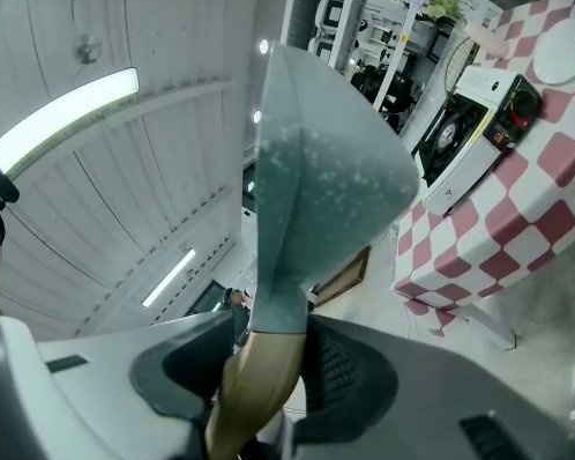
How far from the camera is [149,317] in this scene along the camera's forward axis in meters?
2.79

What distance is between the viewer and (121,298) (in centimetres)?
179.0

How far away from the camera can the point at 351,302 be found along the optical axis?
97.84 inches

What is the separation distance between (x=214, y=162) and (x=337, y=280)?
3.16m

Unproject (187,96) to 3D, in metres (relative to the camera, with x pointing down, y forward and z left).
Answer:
(-1.420, 1.404, 1.015)

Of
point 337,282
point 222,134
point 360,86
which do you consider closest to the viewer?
point 360,86

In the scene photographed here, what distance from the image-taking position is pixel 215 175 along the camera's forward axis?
284.1cm

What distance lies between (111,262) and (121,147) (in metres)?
1.46

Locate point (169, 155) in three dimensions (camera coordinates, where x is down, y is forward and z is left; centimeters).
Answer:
(-92.8, 177.3, 143.2)

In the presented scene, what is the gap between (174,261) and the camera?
112.33 inches

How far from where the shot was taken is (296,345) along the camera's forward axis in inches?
2.69

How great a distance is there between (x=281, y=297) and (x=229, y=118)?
2891 millimetres

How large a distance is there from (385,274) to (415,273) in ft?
6.38

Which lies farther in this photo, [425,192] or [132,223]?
[132,223]

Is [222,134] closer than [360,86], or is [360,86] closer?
[360,86]

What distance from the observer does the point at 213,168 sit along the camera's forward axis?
2.69 meters

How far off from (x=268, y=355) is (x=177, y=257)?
3.49 m

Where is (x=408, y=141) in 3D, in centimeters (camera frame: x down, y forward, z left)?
(-71.7, 122.5, -100.2)

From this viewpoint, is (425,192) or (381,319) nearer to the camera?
(425,192)

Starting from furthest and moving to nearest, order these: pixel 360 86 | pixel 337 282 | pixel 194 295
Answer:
pixel 194 295
pixel 337 282
pixel 360 86

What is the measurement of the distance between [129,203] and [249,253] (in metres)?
3.29

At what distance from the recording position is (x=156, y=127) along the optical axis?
55.81 inches

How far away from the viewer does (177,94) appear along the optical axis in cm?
128.6
